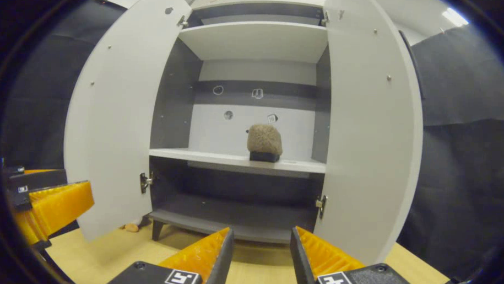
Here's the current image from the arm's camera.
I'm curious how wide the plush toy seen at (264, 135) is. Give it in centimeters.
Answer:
About 6.7 cm.
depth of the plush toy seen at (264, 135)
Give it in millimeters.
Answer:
Around 331 mm.
